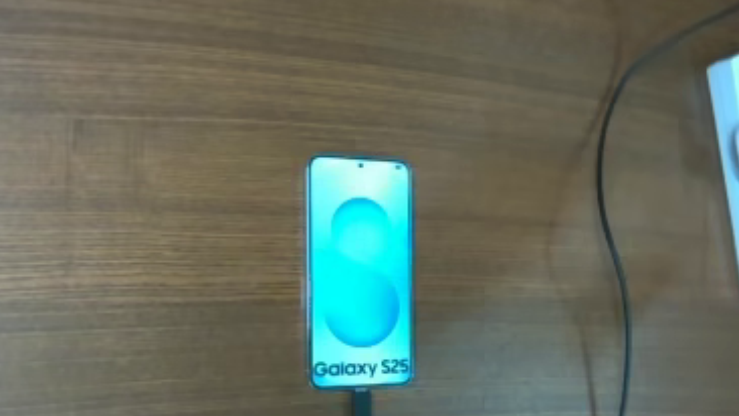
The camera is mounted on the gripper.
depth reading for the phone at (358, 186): 41.9 cm
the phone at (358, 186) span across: 6.8 cm
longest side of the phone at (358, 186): 14.5 cm
